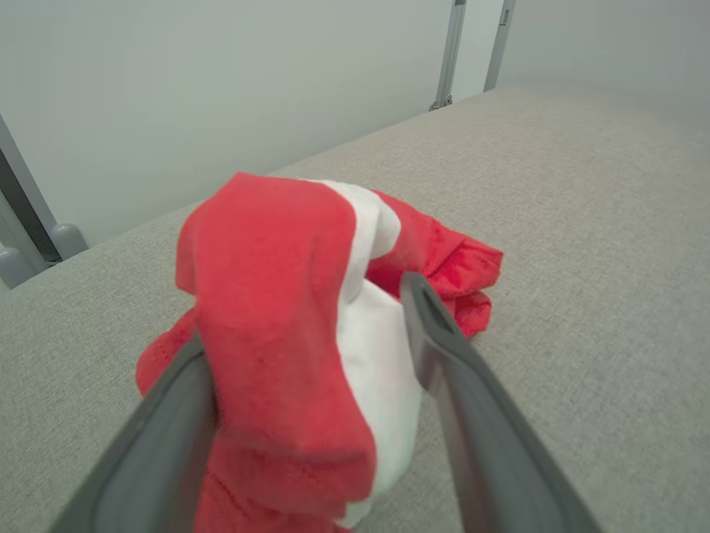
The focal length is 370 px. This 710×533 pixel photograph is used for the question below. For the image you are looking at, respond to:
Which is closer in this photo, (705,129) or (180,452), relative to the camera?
(180,452)

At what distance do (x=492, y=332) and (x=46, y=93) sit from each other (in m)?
0.588

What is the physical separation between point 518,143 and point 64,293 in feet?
1.653

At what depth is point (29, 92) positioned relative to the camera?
0.416 meters

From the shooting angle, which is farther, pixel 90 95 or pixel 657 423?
pixel 90 95

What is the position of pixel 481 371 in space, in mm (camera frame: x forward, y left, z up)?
(75, -25, -21)

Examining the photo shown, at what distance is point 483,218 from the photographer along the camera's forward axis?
1.060 ft

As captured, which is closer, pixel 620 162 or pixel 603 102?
pixel 620 162

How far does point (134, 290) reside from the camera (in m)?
0.270

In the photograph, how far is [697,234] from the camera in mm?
322

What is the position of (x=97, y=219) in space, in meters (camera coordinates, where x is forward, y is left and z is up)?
(0.551, 0.414, 0.076)

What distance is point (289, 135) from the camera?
0.759 m

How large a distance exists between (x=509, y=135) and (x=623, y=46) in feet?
1.792

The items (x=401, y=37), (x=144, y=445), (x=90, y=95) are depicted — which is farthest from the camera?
(x=401, y=37)

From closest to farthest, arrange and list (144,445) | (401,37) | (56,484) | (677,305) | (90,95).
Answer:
(144,445)
(56,484)
(677,305)
(90,95)
(401,37)

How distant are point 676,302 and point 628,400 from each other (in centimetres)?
10.5

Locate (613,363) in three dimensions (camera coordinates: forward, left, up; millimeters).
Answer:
(217, -151, -57)

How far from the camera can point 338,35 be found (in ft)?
2.391

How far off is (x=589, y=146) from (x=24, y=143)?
72.5 cm

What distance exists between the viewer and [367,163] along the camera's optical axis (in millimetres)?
418

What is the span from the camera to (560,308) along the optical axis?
0.806 ft

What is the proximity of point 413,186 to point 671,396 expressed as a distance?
0.255 meters

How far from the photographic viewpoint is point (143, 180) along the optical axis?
1.897ft
